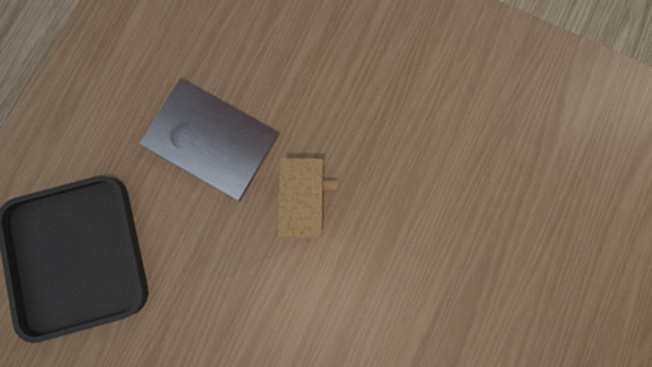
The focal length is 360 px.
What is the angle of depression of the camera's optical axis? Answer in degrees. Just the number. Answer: 83
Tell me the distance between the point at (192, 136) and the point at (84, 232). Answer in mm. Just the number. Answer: 166
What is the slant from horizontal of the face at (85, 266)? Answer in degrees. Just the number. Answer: 0
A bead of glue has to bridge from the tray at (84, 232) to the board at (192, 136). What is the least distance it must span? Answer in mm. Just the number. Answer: 49
